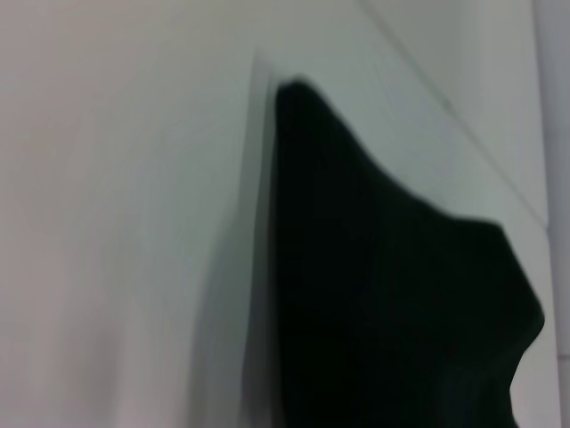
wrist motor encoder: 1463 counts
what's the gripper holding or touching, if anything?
it isn't clear from this view whether it's holding or touching anything.
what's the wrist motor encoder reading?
1463 counts
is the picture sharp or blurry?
it's blurry, with soft edges all over.
Distance, the spot at (117, 224) to point (200, 40)? Give it in centimetres.
9.7 cm
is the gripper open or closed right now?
can't tell, no jaws can be clearly made out in this photo.
Depth reading at the spot at (117, 224)? Give it in centimetres.
19.5 cm
